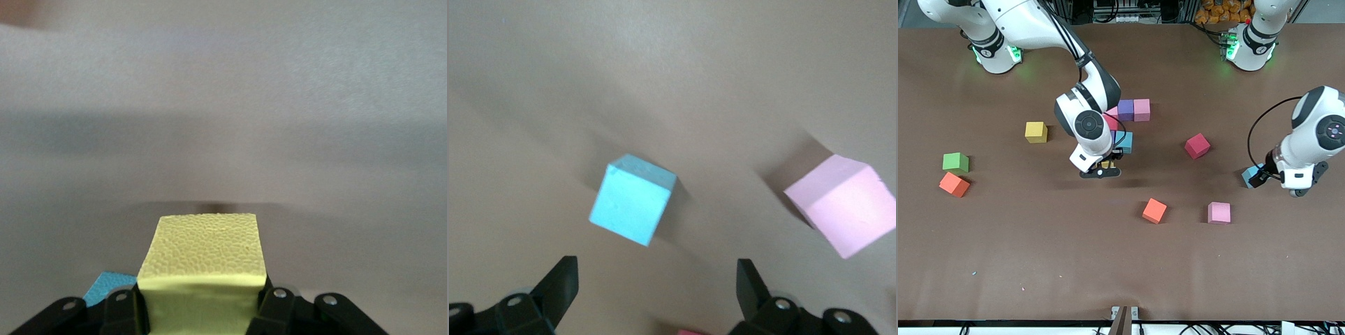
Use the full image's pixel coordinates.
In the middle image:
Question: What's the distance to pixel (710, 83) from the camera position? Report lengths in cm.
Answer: 27.2

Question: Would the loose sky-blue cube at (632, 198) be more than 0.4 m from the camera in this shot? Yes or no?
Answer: no

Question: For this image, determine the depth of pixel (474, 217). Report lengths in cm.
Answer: 33.1

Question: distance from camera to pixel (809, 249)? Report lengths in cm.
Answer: 30.0

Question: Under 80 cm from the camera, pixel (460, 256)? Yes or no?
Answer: yes

